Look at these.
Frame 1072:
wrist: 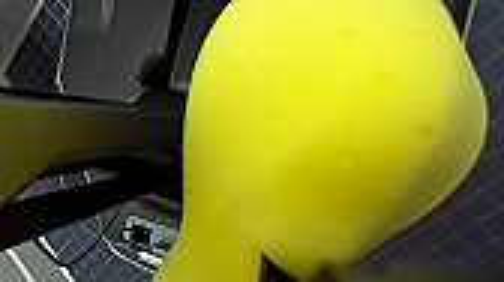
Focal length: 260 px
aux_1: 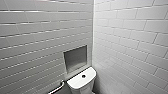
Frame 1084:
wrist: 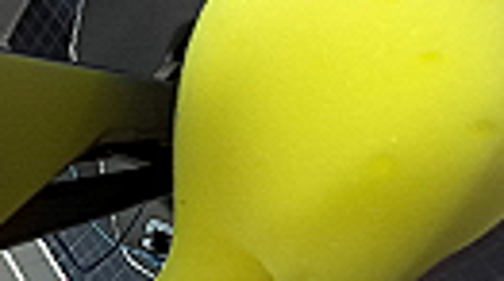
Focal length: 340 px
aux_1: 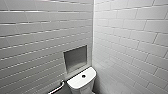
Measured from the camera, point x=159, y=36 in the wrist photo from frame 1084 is 0.48 m away.
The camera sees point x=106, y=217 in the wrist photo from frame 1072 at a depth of 0.47 m.
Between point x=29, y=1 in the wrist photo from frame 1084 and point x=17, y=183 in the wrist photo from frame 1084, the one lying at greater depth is point x=29, y=1 in the wrist photo from frame 1084.
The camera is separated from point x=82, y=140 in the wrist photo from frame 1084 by 0.13 m.
